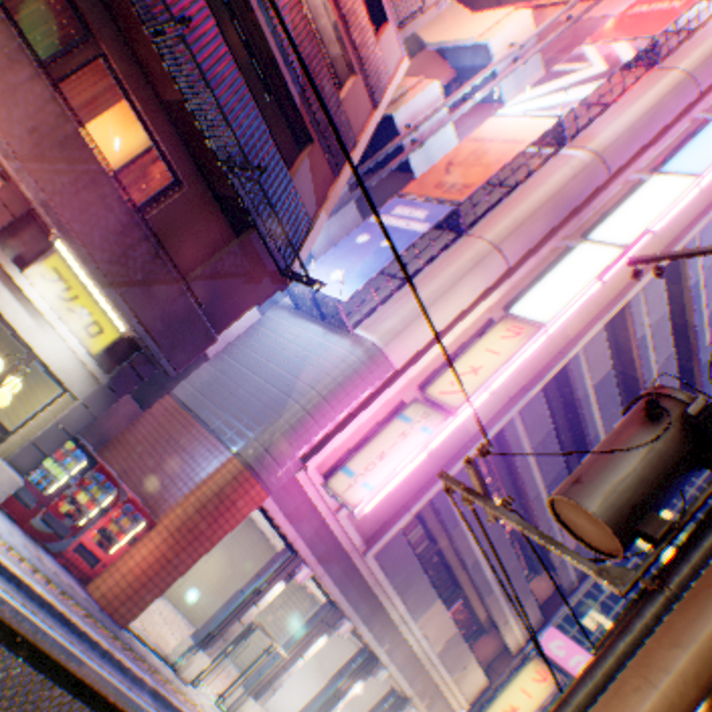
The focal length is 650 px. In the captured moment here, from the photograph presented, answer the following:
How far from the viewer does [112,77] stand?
452 inches

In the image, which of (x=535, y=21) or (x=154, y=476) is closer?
(x=154, y=476)

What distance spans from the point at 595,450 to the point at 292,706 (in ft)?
80.1

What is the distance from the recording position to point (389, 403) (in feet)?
56.8

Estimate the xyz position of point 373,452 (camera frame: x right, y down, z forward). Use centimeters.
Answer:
(34, 242, 1637)

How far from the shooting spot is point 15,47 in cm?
899

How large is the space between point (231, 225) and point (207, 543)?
7.39 meters

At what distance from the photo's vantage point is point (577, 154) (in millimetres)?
19876

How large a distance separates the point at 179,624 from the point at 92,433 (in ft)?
27.3

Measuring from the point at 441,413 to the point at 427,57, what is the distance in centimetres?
1786

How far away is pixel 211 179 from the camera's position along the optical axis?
12539 mm

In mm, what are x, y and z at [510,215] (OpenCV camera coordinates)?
(4228, -3940, 18837)

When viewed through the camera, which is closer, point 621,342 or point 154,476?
point 154,476

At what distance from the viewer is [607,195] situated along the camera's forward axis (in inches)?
776

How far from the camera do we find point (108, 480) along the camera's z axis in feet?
45.1

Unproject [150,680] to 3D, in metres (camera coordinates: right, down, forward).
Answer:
(-4.34, 6.82, 13.16)

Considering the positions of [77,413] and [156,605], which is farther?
[156,605]

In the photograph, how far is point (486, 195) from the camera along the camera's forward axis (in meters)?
20.0

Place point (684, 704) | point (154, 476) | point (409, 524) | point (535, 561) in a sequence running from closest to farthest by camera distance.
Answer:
point (684, 704)
point (154, 476)
point (409, 524)
point (535, 561)

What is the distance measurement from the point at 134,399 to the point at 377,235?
8.81m

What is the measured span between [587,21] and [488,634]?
24.7 m

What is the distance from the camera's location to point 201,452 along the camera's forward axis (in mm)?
16081

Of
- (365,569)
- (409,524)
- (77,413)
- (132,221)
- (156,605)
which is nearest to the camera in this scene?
(132,221)
